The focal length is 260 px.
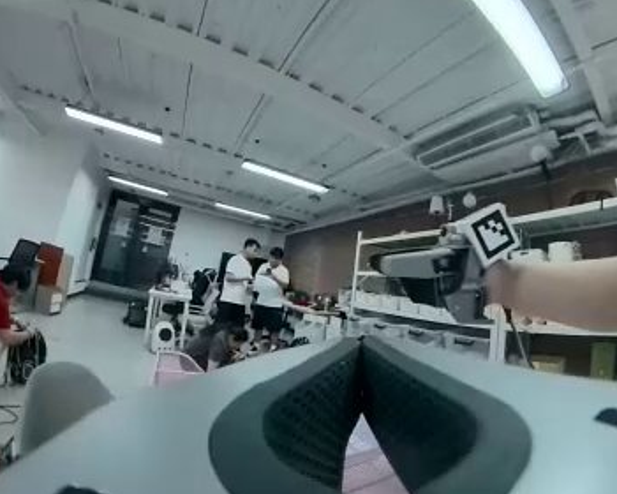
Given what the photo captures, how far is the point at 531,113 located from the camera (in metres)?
1.409

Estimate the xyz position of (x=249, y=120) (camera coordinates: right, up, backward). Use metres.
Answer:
(-0.702, 1.396, -2.810)

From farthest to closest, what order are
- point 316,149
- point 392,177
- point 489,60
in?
point 392,177 → point 316,149 → point 489,60

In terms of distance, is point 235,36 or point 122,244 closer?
point 235,36

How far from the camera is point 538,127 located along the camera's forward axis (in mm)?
1535

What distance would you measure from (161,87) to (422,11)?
2533mm

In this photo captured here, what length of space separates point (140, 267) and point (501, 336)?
5.946 m

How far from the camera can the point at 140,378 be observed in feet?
8.020

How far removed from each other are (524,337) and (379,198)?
306.8cm

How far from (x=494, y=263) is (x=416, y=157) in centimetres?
261.6

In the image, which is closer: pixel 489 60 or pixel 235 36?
pixel 489 60

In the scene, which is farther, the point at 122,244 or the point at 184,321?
the point at 122,244

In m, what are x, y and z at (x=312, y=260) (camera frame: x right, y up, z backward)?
(0.086, -0.284, -5.702)

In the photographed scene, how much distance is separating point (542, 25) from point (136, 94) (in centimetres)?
375.6

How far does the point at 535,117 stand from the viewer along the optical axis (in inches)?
58.13

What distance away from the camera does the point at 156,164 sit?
444.1cm

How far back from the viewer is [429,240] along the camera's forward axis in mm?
2652

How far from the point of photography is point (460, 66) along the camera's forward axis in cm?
147.9

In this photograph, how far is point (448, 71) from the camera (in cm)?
156.5

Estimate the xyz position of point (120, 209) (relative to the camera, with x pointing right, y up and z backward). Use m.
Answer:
(-3.831, 0.669, -4.984)

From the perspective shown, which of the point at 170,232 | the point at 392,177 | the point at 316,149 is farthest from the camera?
the point at 170,232

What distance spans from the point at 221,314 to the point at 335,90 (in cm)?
306.7

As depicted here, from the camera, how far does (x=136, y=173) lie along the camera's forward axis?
4.554 m
